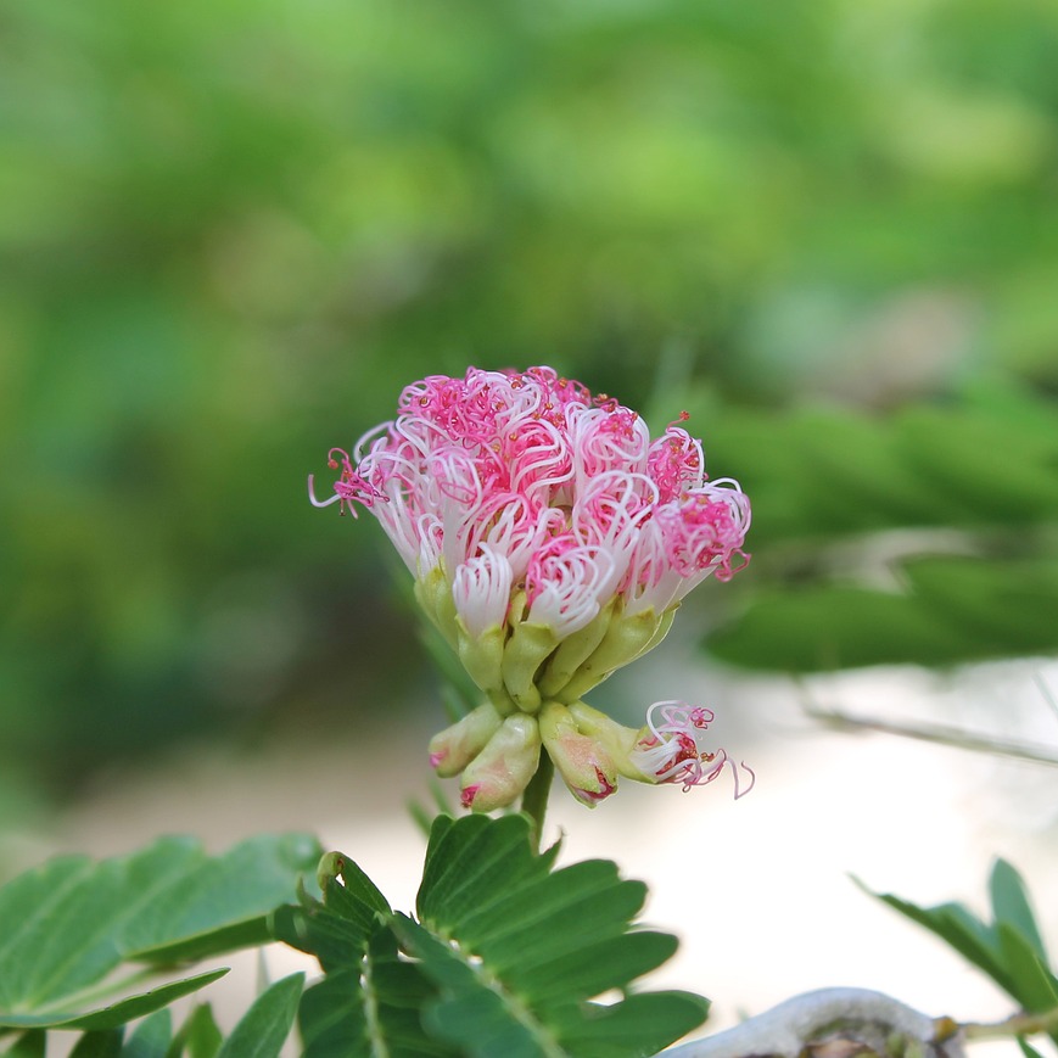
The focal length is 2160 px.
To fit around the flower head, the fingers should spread 33 mm.
